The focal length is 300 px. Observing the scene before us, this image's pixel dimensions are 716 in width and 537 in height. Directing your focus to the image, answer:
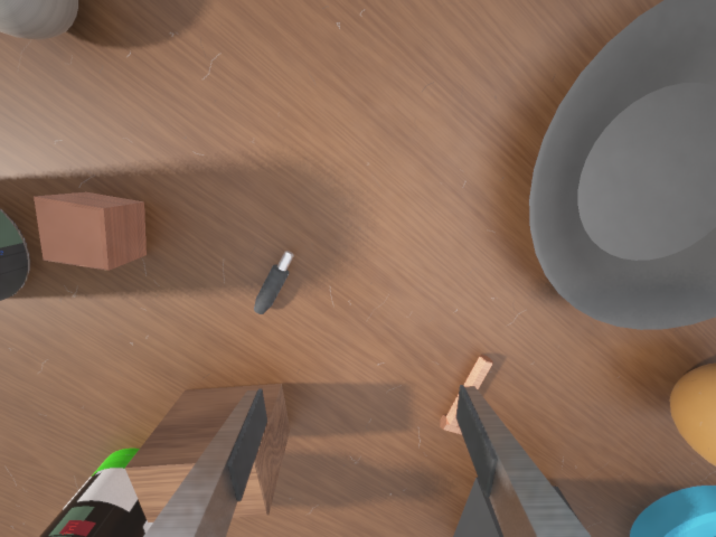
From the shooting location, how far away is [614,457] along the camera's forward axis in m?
0.22

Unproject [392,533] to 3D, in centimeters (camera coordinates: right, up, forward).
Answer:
(2.7, -21.1, 24.2)

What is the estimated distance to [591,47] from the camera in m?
0.14

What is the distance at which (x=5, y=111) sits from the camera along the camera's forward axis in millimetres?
147

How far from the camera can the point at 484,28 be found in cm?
13.7

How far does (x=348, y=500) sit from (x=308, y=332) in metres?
0.15

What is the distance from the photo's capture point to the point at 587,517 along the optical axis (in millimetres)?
238

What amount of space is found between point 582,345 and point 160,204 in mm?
260

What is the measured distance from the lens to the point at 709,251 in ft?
0.54

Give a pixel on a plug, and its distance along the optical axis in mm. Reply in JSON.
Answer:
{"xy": [273, 284], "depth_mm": 165}

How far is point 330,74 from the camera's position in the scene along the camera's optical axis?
0.468ft

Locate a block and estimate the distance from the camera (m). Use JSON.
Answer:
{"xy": [192, 436], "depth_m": 0.161}

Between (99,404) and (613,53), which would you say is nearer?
(613,53)

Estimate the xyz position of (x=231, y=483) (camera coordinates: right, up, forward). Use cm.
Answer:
(-3.0, -5.1, 7.2)

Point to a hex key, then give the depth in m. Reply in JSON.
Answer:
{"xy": [471, 379], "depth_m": 0.189}

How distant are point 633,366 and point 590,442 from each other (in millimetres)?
64

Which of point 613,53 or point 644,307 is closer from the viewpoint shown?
point 613,53

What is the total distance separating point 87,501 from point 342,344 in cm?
17.5

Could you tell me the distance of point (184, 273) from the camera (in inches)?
6.81

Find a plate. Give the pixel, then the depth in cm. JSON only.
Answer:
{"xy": [636, 176], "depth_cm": 15.4}

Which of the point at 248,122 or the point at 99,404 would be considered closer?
the point at 248,122
